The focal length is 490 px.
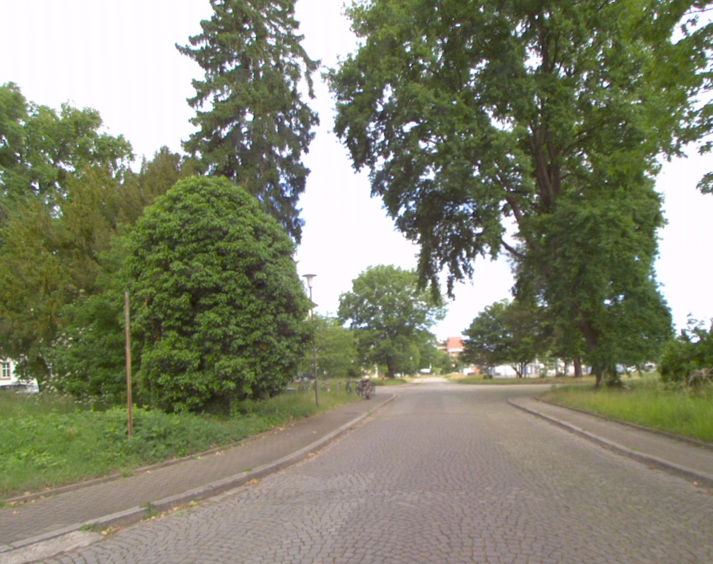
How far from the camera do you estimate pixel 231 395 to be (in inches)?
502

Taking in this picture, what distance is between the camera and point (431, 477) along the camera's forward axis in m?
7.26

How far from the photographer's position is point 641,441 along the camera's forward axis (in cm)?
977

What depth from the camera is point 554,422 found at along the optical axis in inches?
545

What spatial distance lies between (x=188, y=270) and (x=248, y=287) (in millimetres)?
1543

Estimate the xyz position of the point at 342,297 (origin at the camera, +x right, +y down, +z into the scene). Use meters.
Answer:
(-1.96, 2.59, 75.60)

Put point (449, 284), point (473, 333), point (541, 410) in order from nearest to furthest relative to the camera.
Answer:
point (541, 410)
point (449, 284)
point (473, 333)

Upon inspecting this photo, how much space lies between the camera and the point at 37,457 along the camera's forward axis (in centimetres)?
770

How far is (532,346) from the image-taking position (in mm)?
61256

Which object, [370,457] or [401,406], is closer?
[370,457]

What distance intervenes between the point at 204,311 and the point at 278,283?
2.02m

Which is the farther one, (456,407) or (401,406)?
(401,406)

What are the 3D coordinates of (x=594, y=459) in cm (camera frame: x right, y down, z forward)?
(451, 332, 854)

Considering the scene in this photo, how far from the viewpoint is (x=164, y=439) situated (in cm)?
905

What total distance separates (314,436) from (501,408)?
10.8 metres

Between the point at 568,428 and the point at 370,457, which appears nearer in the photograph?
the point at 370,457

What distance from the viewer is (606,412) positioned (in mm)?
13716

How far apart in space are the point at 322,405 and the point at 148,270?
935 centimetres

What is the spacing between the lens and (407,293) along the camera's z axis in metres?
72.9

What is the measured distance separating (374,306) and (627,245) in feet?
162

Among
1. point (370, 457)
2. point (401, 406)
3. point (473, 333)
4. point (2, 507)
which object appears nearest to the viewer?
point (2, 507)

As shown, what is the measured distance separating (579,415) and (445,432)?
585cm

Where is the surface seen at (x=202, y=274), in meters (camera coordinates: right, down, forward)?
(-3.76, -0.11, 12.63)
